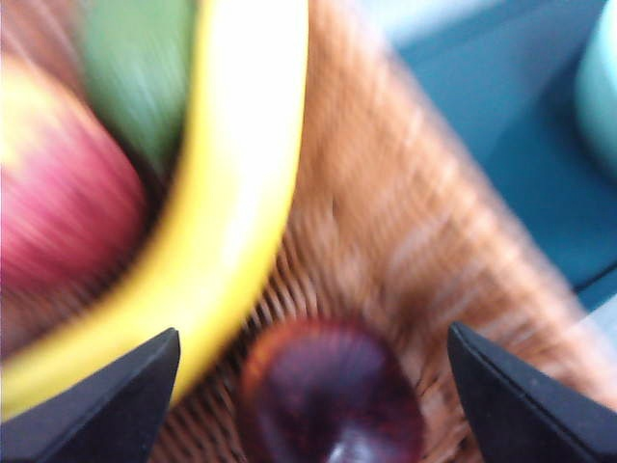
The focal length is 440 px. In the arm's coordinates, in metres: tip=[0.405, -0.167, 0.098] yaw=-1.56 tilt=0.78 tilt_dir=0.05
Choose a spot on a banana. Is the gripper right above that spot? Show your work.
Banana: pixel (228, 193)
Going straight down, the gripper lands at: (320, 344)
Error right in the picture ≈ -0.031 m
Error up in the picture ≈ 0.051 m
Picture right, in the arm's axes = (cos(yaw), sin(yaw)) = (cos(-1.56), sin(-1.56)) = (0.011, -1.000)
Picture up, in the arm's axes = (-sin(yaw), cos(yaw)) = (1.000, 0.011)
Move = error right × picture right + error up × picture up = -0.031 × (0.011, -1.000) + 0.051 × (1.000, 0.011) = (0.051, 0.032) m
Goal = tip + move = (0.405, -0.167) + (0.051, 0.032) = (0.456, -0.135) m
Length of the move = √(0.051² + 0.032²) = 0.060 m
Lined up (within 0.02 m)? 0.060 ≥ 0.02, so no
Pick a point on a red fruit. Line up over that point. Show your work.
Red fruit: pixel (63, 204)
Going straight down, the gripper lands at: (320, 344)
Error right in the picture ≈ -0.083 m
Error up in the picture ≈ 0.044 m
Picture right, in the arm's axes = (cos(yaw), sin(yaw)) = (cos(-1.56), sin(-1.56)) = (0.011, -1.000)
Picture up, in the arm's axes = (-sin(yaw), cos(yaw)) = (1.000, 0.011)
Move = error right × picture right + error up × picture up = -0.083 × (0.011, -1.000) + 0.044 × (1.000, 0.011) = (0.043, 0.083) m
Goal = tip + move = (0.405, -0.167) + (0.043, 0.083) = (0.448, -0.084) m
Length of the move = √(0.043² + 0.083²) = 0.093 m
Lined up to begin with (within 0.02 m)? 0.093 ≥ 0.02, so no
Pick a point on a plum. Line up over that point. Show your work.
Plum: pixel (333, 395)
Going straight down, the gripper lands at: (320, 344)
Error right in the picture ≈ 0.004 m
Error up in the picture ≈ -0.014 m
Picture right, in the arm's axes = (cos(yaw), sin(yaw)) = (cos(-1.56), sin(-1.56)) = (0.011, -1.000)
Picture up, in the arm's axes = (-sin(yaw), cos(yaw)) = (1.000, 0.011)
Move = error right × picture right + error up × picture up = 0.004 × (0.011, -1.000) + (-0.014) × (1.000, 0.011) = (-0.014, -0.004) m
Goal = tip + move = (0.405, -0.167) + (-0.014, -0.004) = (0.391, -0.171) m
Length of the move = √((-0.014)² + (-0.004)²) = 0.015 m
Lined up to begin with (within 0.02 m)? 0.015 < 0.02, so yes
